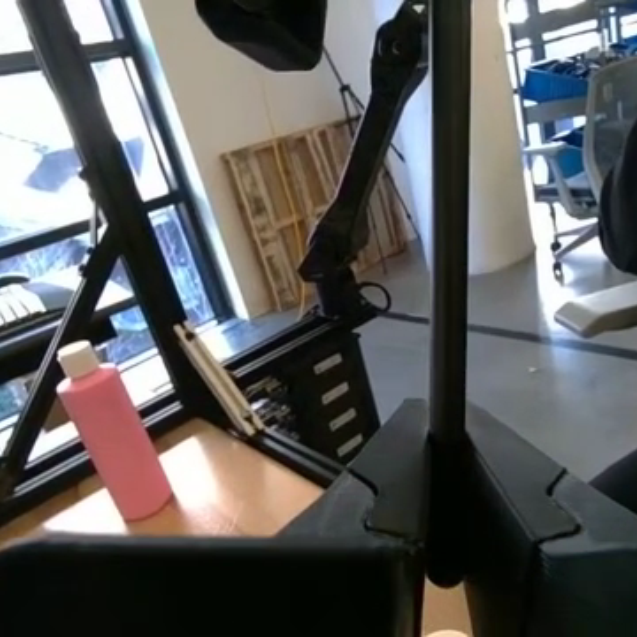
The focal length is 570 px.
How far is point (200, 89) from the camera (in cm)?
324.2
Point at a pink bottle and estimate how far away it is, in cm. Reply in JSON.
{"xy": [94, 395], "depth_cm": 46.9}
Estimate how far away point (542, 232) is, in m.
3.75
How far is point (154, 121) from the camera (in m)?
3.36
